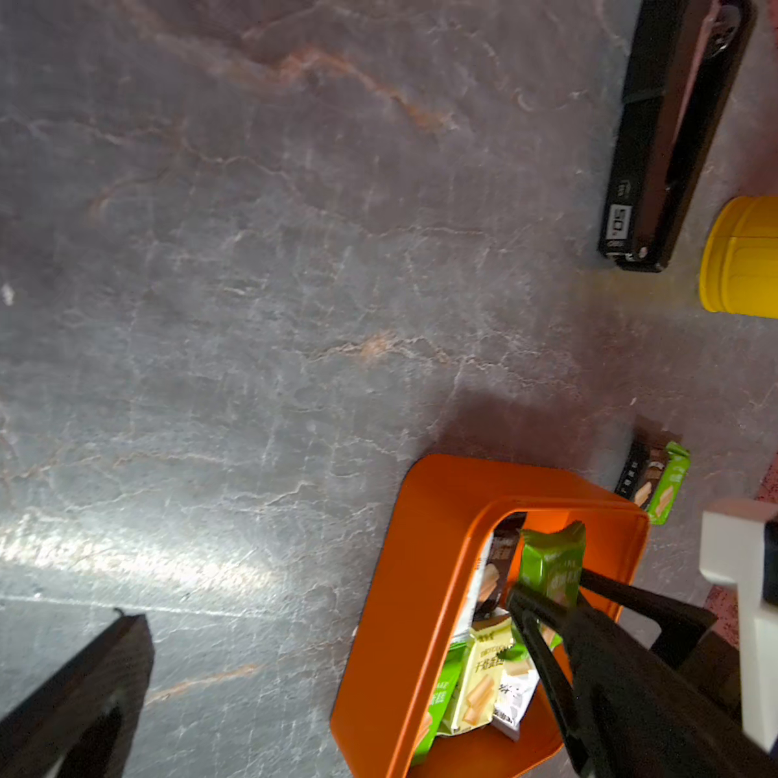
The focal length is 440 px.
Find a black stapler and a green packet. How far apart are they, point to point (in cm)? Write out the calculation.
Black stapler: pixel (690, 36), depth ≈ 24.3 cm
Green packet: pixel (552, 555), depth ≈ 25.5 cm
Gap in the image plane ≈ 28.4 cm
Depth gap = 25.5 − 24.3 = 1.2 cm
Straight-line distance = √(gap in the image plane² + depth gap²) = √(28.4² + 1.2²) = 28.4 cm
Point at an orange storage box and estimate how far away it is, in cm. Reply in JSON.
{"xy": [457, 495], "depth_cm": 22.4}
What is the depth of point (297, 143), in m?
0.17
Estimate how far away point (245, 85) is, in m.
0.16
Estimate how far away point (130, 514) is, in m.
0.17
